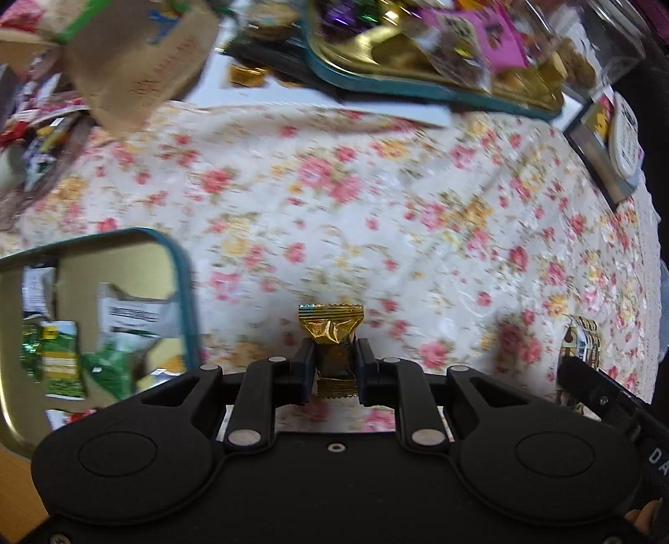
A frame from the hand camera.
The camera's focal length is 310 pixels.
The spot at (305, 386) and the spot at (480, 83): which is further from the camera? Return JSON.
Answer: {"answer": "spot at (480, 83)"}
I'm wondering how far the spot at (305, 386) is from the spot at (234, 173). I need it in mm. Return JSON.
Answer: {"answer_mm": 198}
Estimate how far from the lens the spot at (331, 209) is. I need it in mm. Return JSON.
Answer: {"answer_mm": 244}
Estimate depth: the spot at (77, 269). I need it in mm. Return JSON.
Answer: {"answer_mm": 212}
